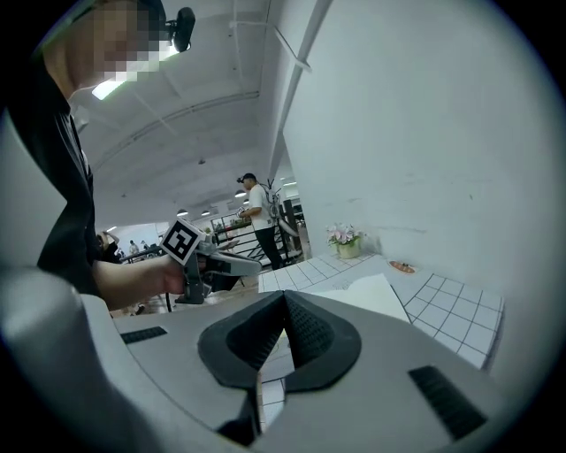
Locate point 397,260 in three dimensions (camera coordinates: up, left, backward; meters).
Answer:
(-0.157, -0.501, -0.483)

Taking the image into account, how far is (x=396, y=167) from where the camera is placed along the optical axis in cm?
40.6

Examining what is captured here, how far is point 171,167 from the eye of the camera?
328.9 cm

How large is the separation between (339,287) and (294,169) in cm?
148.2

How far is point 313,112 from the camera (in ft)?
2.67

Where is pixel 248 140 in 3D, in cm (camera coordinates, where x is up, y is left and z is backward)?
(255.7, 112.0, -351.6)

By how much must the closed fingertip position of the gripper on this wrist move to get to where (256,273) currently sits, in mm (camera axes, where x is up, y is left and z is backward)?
(-42, 51, -145)

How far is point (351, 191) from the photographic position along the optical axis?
2.375 feet

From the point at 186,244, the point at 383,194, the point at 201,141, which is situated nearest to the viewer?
the point at 186,244

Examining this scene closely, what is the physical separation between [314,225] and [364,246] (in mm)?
759

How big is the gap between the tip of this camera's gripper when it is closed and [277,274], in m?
0.62

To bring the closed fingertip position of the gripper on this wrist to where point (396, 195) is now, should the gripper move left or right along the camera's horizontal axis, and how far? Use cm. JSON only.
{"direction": "right", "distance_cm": 45.9}

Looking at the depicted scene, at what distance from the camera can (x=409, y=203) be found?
1.301 ft

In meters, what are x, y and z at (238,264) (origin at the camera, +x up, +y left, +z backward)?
(-0.074, 0.088, -0.236)

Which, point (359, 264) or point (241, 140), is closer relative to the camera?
point (359, 264)

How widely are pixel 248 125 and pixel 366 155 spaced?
11.563 ft

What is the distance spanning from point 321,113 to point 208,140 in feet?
11.57

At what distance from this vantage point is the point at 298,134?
118.9 cm

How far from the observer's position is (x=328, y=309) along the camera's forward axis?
0.08m

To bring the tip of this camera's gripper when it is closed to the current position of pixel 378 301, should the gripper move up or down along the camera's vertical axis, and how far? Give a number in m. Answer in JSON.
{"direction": "down", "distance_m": 0.152}

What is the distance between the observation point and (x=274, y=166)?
3.05m

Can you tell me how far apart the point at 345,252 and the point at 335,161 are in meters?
0.57

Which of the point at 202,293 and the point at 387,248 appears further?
the point at 387,248

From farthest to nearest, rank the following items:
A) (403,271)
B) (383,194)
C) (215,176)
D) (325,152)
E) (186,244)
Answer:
(215,176)
(325,152)
(383,194)
(403,271)
(186,244)

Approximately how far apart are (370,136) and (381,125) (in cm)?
7.6

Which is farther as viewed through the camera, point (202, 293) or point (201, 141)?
point (201, 141)

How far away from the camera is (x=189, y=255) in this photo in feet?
0.65
